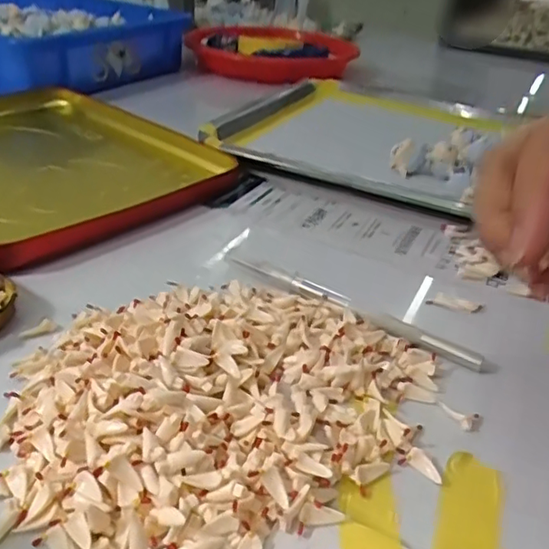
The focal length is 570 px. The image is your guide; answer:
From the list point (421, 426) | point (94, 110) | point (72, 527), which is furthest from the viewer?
point (94, 110)

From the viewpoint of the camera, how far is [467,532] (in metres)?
0.191

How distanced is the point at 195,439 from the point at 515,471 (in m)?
0.124

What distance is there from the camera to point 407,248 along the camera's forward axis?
35.2 centimetres

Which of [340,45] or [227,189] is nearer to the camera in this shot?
[227,189]

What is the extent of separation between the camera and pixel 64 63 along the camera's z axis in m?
0.529

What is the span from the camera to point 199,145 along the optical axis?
1.432ft

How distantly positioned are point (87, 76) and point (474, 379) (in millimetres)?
476

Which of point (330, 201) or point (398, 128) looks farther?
point (398, 128)

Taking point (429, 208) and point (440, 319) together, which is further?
point (429, 208)

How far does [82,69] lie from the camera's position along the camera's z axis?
0.548 metres

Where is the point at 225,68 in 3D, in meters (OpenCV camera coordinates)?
(-0.060, -0.255, 0.700)

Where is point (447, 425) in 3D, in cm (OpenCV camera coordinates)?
(7.0, 6.1, 23.1)

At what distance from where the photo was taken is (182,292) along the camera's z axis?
0.967ft

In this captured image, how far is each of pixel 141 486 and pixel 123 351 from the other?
0.215ft

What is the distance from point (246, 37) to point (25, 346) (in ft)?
1.946

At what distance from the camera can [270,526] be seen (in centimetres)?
18.6

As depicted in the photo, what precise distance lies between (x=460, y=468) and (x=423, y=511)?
0.026 meters

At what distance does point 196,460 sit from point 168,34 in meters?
0.572

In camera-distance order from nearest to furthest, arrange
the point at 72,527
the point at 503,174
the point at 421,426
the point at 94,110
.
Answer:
the point at 72,527 < the point at 503,174 < the point at 421,426 < the point at 94,110

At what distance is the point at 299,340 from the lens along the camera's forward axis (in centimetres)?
25.7

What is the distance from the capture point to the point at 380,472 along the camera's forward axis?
206 mm

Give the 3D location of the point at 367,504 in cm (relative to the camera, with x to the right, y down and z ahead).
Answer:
(3.2, 8.0, 19.7)
